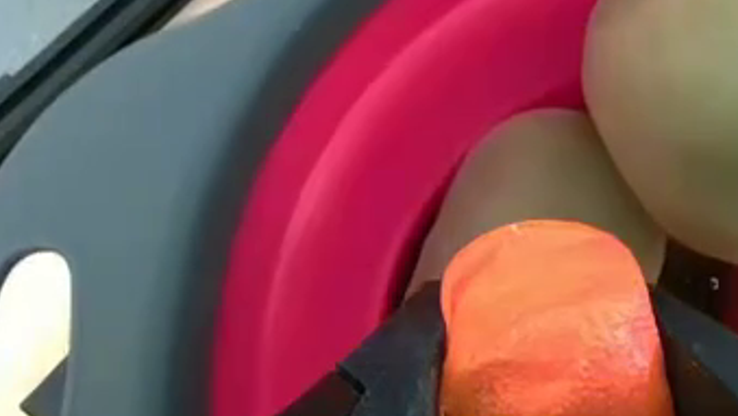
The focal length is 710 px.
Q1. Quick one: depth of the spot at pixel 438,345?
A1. Roughly 0.084 m.

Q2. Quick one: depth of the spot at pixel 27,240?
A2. Roughly 0.102 m.

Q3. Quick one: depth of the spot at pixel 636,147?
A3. Roughly 0.105 m.

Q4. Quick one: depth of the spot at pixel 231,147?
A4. Roughly 0.106 m.

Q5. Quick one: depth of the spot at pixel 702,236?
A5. Roughly 0.103 m.

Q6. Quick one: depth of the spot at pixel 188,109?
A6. Roughly 0.106 m.

